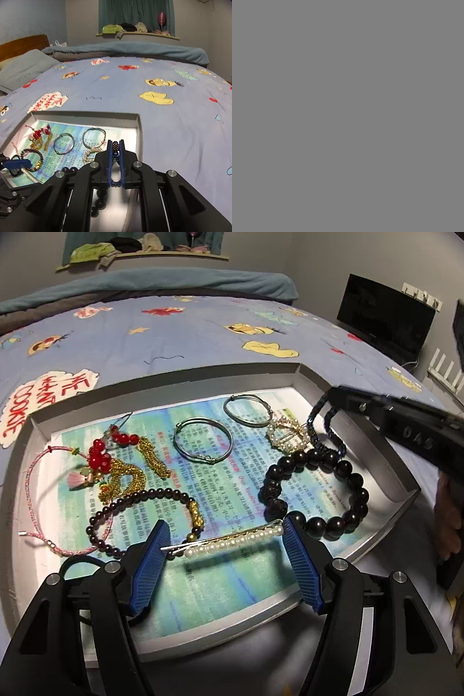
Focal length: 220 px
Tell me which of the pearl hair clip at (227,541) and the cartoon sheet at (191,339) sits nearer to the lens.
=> pearl hair clip
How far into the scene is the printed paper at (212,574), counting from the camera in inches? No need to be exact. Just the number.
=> 4
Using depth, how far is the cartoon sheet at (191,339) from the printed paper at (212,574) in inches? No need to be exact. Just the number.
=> 14
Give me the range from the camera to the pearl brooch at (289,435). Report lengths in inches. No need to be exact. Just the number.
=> 8
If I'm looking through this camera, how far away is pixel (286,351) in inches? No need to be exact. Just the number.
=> 14
